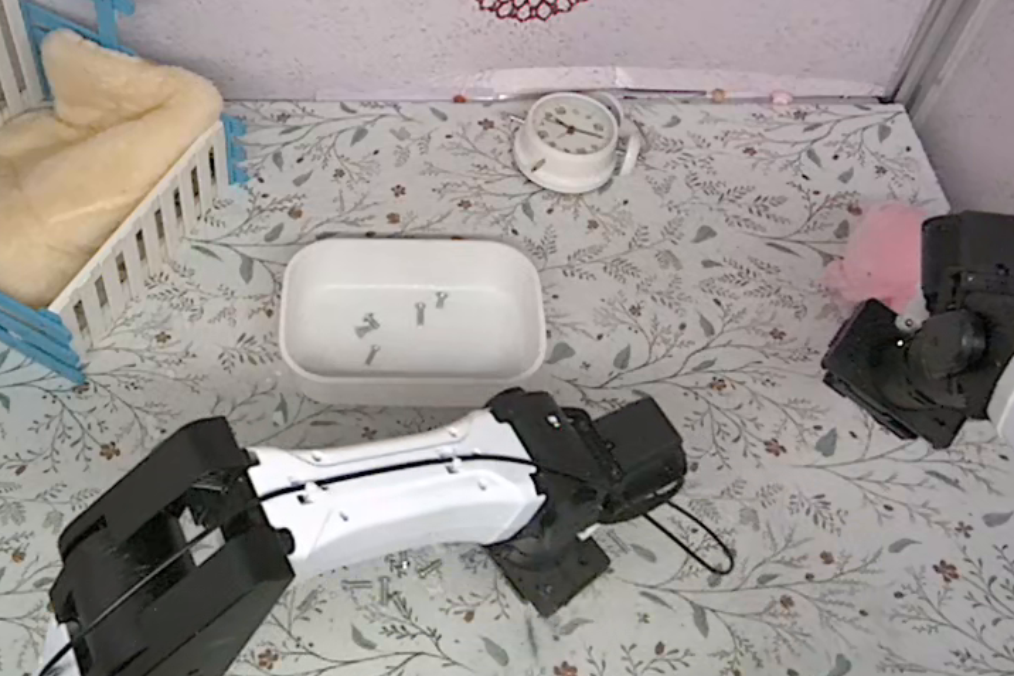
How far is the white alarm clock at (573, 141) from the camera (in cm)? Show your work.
Edge pixels: (510, 141), (636, 141)
Physical span ≈ 13.7 cm
Span in the image = 636 - 510 = 126 px
Focal length ≈ 1050 px
Distance from the camera = focal length × physical span / span in the image = 1050 × 13.7 / 126 = 114.2 cm
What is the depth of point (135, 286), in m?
1.052
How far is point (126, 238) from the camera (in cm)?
100.1
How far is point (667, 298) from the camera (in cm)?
107.0
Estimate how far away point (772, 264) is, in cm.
109.7
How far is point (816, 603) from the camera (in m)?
0.872
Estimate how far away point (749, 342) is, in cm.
103.8
